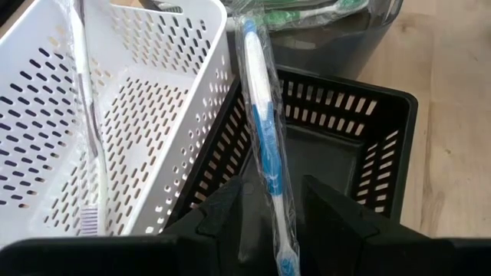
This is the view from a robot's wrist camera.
Pulling the white-handled brush at (87, 122) toward the side edge of the photo it's farthest from: left or right?
Answer:
Right.
If this photo were flipped horizontally, would the white-handled brush at (87, 122) appear on the left or right side of the gripper?
Answer:
Right.
